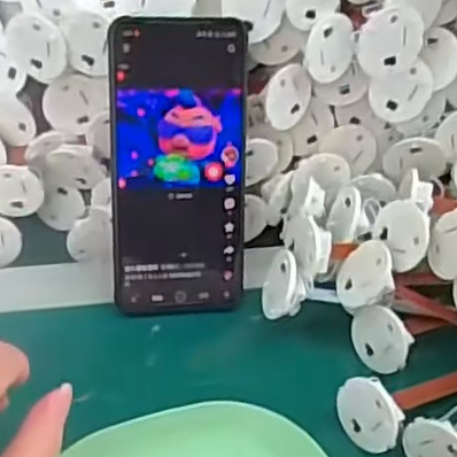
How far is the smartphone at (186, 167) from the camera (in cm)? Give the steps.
Opposite edges: (177, 18), (177, 312)
True size across the view: about 17.0 cm
Size in the image = 312 - 18 = 294 px
Focal length: about 730 px
Depth = focal length * true size / size in the image = 730 * 17.0 / 294 = 42.2 cm
